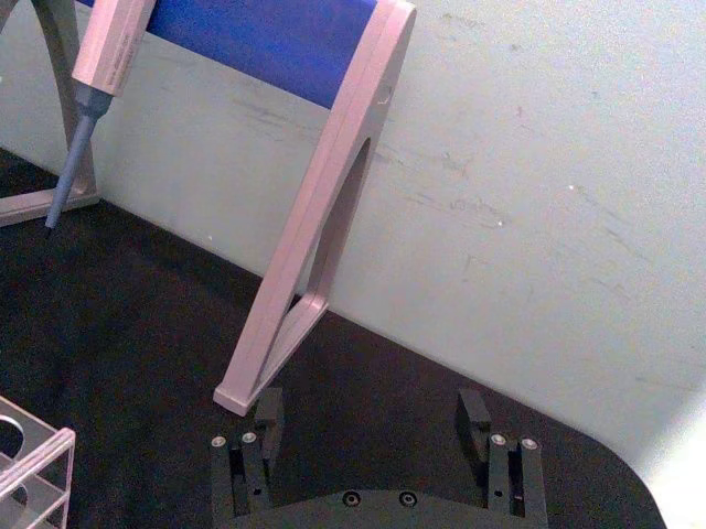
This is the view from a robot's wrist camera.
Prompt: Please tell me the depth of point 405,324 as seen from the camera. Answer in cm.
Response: about 44.4 cm

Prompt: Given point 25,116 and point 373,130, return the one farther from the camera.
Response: point 25,116

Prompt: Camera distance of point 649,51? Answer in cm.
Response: about 31.2 cm

